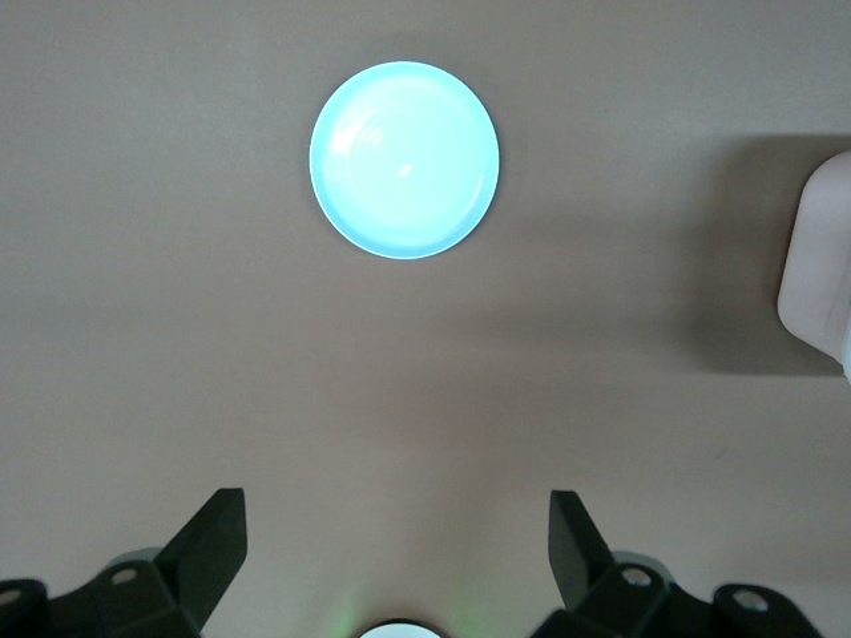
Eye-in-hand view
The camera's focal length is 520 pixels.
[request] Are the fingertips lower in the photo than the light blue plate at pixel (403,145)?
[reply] Yes.
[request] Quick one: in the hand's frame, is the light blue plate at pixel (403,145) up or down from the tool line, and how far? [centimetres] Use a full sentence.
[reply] For the arm to point straight at the light blue plate at pixel (403,145), its up/down shift in the end effector's frame is 20.8 cm up.
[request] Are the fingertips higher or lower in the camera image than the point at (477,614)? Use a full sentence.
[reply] In the camera image, the fingertips appear higher than the point at (477,614).
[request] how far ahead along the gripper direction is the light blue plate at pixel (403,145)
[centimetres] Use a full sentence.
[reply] Moving straight along its axis, the tool tip reaches the level of the light blue plate at pixel (403,145) after 36.4 cm.
